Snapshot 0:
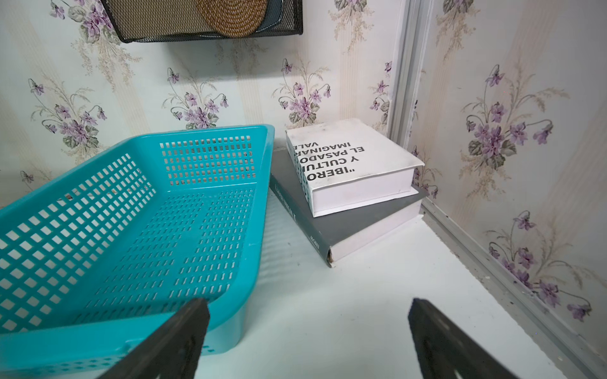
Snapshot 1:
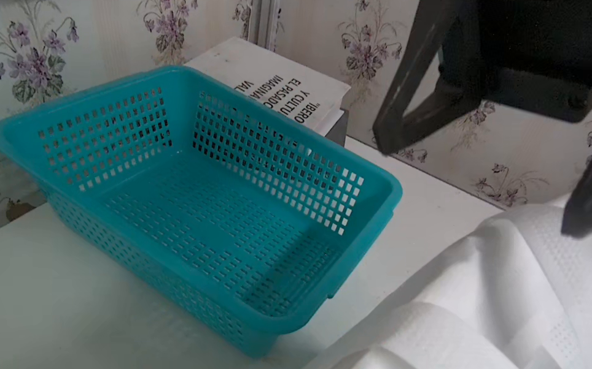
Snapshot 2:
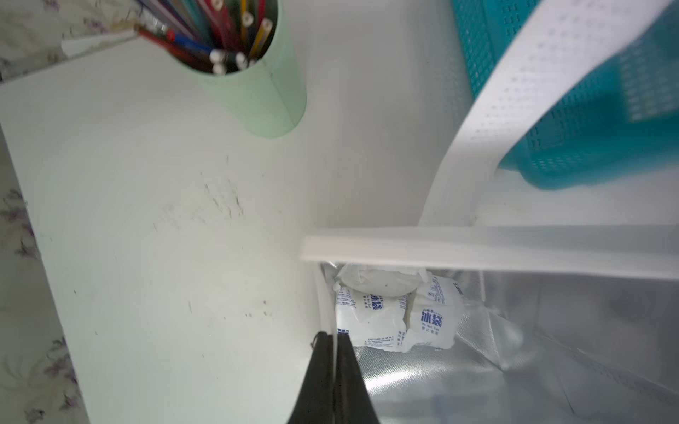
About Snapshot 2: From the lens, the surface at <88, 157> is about 14 in away.
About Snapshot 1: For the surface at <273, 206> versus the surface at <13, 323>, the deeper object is the surface at <273, 206>.
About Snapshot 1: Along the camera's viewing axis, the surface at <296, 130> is 21 in out.
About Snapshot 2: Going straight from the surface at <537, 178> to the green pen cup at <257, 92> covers 11 in.
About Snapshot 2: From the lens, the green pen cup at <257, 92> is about 9 in away.
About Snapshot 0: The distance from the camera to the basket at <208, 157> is 16 in.
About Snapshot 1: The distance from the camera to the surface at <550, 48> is 7 in.
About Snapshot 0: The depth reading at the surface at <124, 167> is 14 in.
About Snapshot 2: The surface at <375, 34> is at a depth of 13 in.
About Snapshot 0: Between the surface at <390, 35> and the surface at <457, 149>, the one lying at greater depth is the surface at <390, 35>.
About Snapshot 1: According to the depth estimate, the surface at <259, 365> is 15 in from the camera.
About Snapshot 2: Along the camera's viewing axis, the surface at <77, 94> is 14 in out.
